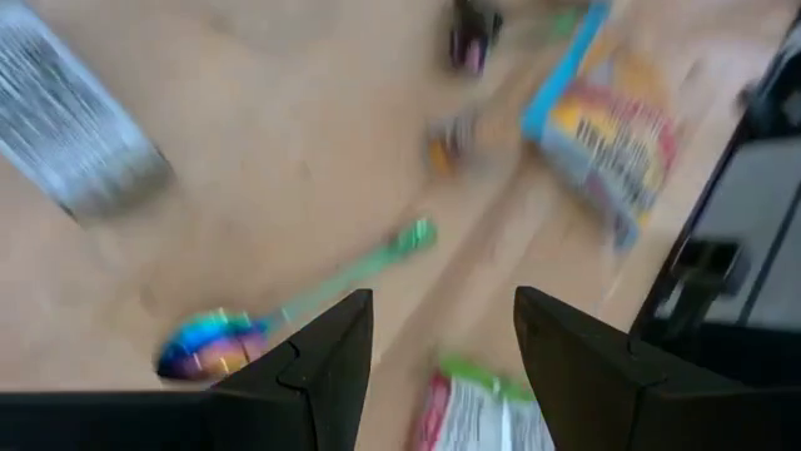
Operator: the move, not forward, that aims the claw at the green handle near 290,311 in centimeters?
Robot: Left: 7.5 centimetres; down: 6.7 centimetres.
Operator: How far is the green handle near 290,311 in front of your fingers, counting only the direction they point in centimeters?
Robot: 10.4 centimetres.
